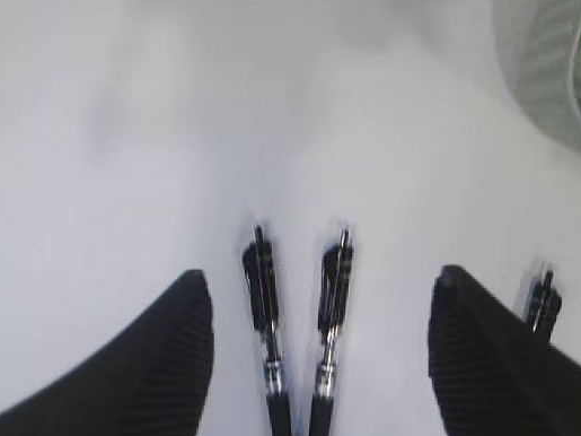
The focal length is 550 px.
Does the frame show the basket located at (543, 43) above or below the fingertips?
above
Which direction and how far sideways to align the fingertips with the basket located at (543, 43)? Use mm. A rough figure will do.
right by 106
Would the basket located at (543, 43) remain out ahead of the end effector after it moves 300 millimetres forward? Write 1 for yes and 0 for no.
0
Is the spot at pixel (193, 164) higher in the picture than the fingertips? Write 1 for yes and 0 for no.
1
